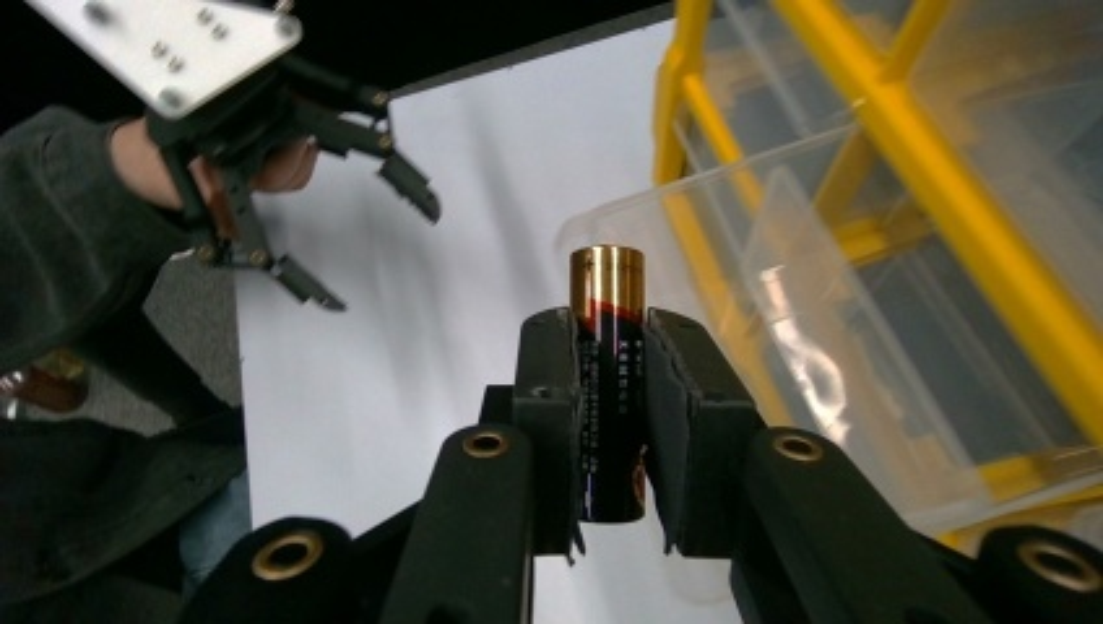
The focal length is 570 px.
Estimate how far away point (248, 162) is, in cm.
27.1
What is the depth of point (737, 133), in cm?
28.2
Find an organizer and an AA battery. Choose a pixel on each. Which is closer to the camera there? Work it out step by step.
Organizer: at (867, 219), depth ≈ 24.2 cm
AA battery: at (607, 266), depth ≈ 9.5 cm
Depths: 9.5 < 24.2
Answer: AA battery
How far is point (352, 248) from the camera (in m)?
0.423
